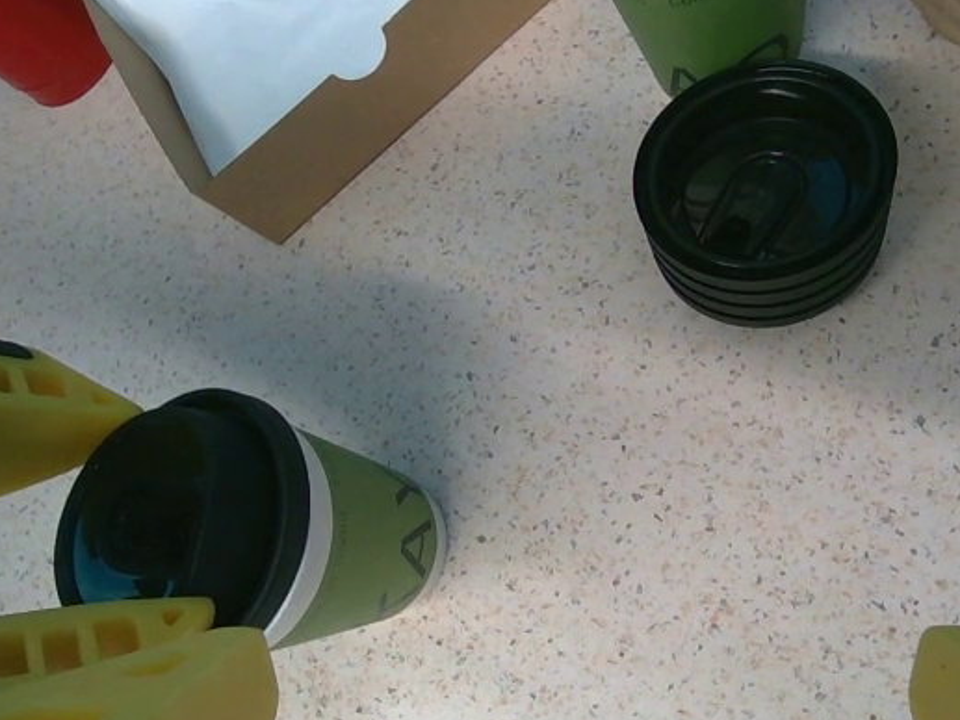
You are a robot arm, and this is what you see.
<question>The black lid @ (x=188, y=505): which way does the top lid @ (x=765, y=171) have to move to get there, right or left?</question>
<answer>left</answer>
<question>For the red bucket @ (x=43, y=47), the stationary target, which direction must the small green-sided paper cup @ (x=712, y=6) be moved horizontally in the image?</question>
<answer>left</answer>
<question>Is the 200 mm opening of the gripper wide enough for the top lid @ (x=765, y=171)? True or false?</question>
<answer>true</answer>
<question>When the red bucket @ (x=43, y=47) is the comparison point, does the black lid @ (x=188, y=505) sit closer to the camera or farther from it?</question>
<answer>closer</answer>
